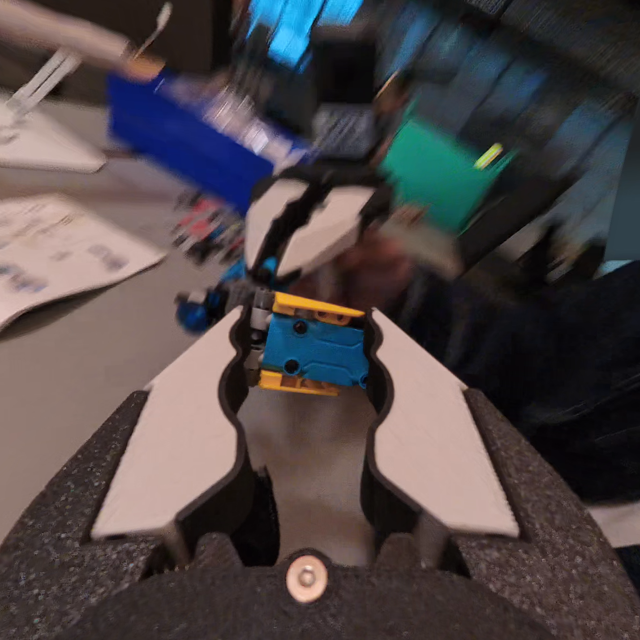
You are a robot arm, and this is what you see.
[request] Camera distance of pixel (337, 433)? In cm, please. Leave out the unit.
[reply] 27.8
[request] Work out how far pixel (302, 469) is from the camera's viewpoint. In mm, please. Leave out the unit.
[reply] 237
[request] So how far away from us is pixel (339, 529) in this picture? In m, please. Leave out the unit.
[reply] 0.212
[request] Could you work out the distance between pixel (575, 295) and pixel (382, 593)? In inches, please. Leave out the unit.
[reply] 15.7
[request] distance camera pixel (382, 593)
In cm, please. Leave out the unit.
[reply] 4.7
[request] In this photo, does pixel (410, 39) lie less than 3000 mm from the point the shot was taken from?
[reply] no
